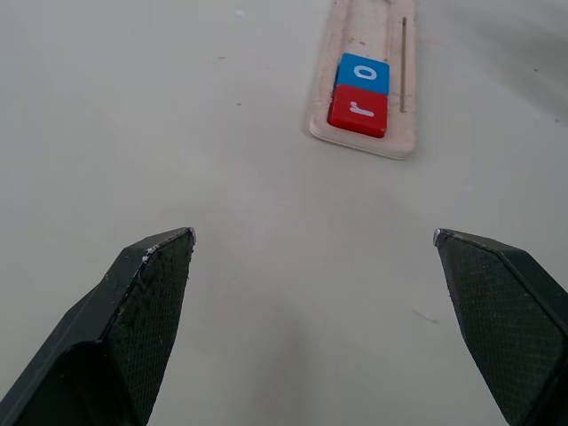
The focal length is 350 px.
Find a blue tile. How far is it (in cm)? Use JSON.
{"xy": [364, 73], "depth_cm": 21.0}
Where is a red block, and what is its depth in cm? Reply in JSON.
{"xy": [358, 110], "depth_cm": 19.1}
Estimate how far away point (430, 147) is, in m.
0.20
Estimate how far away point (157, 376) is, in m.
0.07
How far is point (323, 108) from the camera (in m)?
0.20
